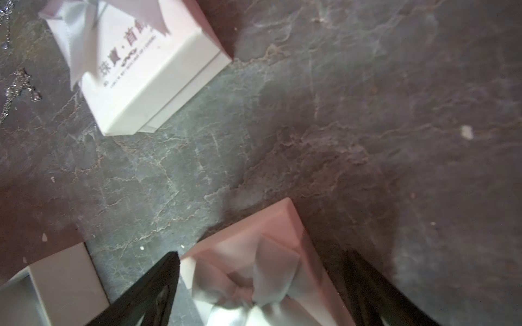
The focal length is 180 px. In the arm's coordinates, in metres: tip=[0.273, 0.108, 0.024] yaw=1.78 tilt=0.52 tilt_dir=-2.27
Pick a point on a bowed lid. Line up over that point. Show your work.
Bowed lid: at (239, 247)
Where the gripper would land: (258, 263)
Offset right in the picture ≈ -0.008 m
Offset up in the picture ≈ 0.009 m
Picture right, in the arm's axes = (cos(yaw), sin(yaw)) = (cos(1.78), sin(1.78)) = (-0.208, 0.978)
Picture up, in the arm's axes = (-sin(yaw), cos(yaw)) = (-0.978, -0.208)
Move = offset right × picture right + offset up × picture up = -0.008 × (-0.208, 0.978) + 0.009 × (-0.978, -0.208) = (-0.007, -0.010) m
Goal = tip + move = (0.273, 0.108) + (-0.007, -0.010) = (0.266, 0.098) m
Length of the move = √((-0.007)² + (-0.010)²) = 0.012 m
Lined up to begin with (within 0.02 m)? 0.012 < 0.02, so yes
